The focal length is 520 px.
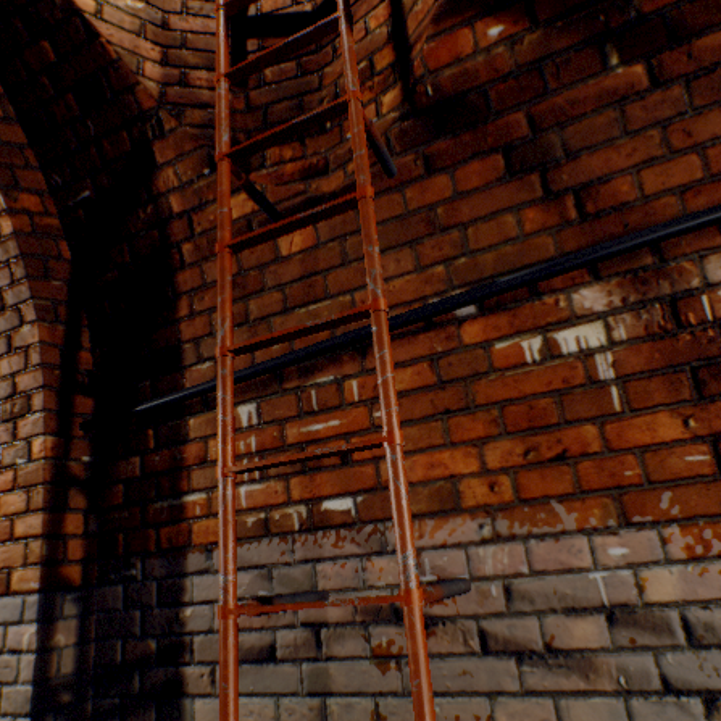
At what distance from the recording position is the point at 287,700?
143 cm

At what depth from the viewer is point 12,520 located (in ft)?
5.89

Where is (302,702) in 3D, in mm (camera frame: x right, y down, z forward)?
(-169, 997, 1415)

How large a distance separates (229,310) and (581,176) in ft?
3.42

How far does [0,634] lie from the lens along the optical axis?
5.46 ft

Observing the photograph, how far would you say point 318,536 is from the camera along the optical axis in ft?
5.10

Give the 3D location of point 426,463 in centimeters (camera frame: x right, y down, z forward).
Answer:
(19, 31, 149)

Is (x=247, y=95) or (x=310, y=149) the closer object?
(x=310, y=149)

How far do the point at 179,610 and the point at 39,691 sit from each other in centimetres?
48

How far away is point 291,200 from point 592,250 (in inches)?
38.7

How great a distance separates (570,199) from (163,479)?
5.31 ft

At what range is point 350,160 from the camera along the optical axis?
1.76m

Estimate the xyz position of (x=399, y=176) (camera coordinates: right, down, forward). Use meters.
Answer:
(0.12, -0.57, 1.69)

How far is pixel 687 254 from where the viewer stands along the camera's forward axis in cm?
136

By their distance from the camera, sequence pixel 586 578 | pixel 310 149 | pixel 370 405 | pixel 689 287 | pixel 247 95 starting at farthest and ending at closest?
pixel 247 95 → pixel 310 149 → pixel 370 405 → pixel 689 287 → pixel 586 578

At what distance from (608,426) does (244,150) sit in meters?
1.27

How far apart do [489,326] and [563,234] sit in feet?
1.06

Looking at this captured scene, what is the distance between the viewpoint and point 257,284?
1858 millimetres

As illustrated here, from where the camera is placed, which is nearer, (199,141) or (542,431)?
(542,431)

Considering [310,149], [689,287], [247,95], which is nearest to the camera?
[689,287]

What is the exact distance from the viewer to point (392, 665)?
135 cm

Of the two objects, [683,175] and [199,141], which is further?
[199,141]

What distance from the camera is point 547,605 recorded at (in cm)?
126
